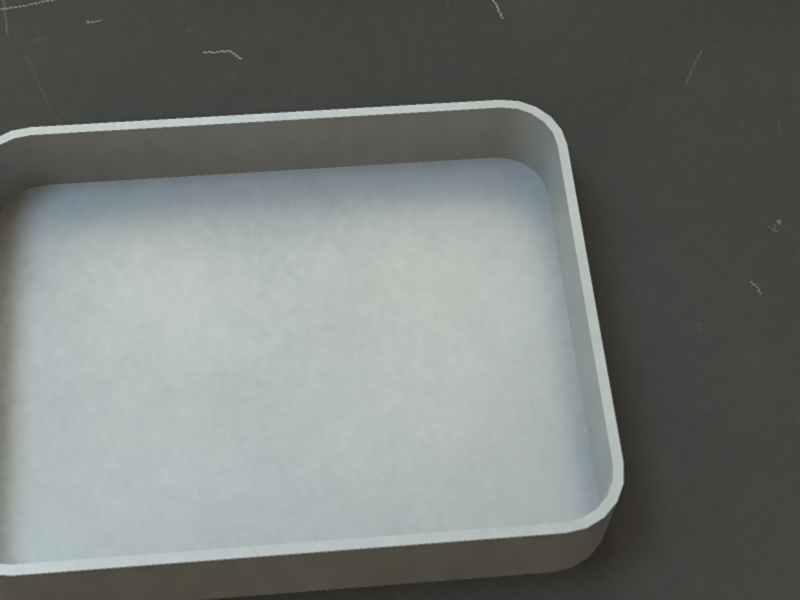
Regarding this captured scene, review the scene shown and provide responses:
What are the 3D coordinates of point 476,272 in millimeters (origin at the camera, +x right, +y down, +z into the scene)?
(18, -6, 336)

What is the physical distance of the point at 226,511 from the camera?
0.306 metres

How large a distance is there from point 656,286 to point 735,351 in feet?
0.077

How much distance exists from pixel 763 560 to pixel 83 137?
175 millimetres

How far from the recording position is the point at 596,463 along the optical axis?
0.309m

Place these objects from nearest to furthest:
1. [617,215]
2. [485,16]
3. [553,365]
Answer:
1. [553,365]
2. [617,215]
3. [485,16]

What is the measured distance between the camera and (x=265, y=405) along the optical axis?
31.8 centimetres

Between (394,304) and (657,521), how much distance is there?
7.5 cm

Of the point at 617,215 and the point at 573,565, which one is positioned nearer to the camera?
the point at 573,565

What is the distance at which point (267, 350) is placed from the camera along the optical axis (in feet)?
1.066

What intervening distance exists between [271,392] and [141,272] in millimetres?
43

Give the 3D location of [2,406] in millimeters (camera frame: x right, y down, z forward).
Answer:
(-86, 23, 317)

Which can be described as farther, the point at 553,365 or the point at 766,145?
the point at 766,145

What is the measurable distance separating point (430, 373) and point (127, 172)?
87mm

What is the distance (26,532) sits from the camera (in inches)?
11.92

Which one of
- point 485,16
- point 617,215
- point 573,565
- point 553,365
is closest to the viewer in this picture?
point 573,565

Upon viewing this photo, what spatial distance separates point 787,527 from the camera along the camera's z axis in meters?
0.310

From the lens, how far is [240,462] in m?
0.312

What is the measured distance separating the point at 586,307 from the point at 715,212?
0.058 meters

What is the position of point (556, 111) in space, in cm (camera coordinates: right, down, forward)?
(3.9, -4.7, 36.3)

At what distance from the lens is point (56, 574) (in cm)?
27.9

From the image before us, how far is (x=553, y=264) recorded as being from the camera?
0.338 meters
